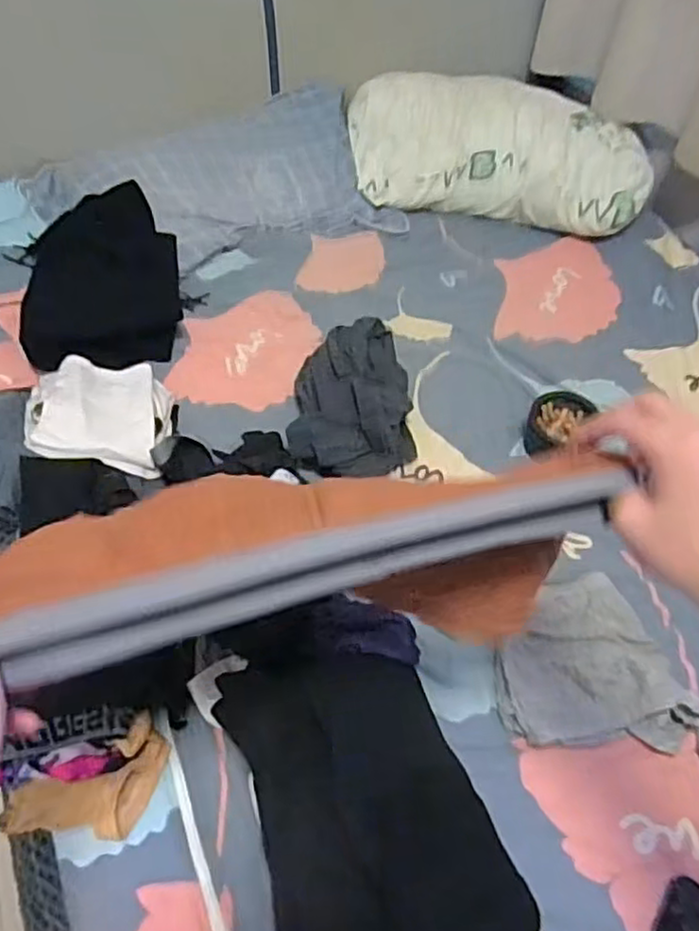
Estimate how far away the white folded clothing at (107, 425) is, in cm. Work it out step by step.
Opposite edges: (24, 418), (172, 418)
Physical size ~ 19.0 cm
Apparent size = 172 - 24 = 148 px
Focal length ~ 690 px
Distance from the camera = focal length * physical size / apparent size = 690 * 19.0 / 148 = 88.6 cm
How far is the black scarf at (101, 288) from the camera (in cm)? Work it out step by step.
Opposite edges: (120, 183), (119, 370)
Physical size ~ 27.9 cm
Apparent size = sqrt((120 - 119)**2 + (370 - 183)**2) = 187 px
Distance from the camera = focal length * physical size / apparent size = 690 * 27.9 / 187 = 102.9 cm
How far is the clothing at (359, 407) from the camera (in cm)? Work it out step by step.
Opposite edges: (363, 317), (363, 477)
Physical size ~ 22.6 cm
Apparent size = 477 - 317 = 160 px
Distance from the camera = focal length * physical size / apparent size = 690 * 22.6 / 160 = 97.5 cm
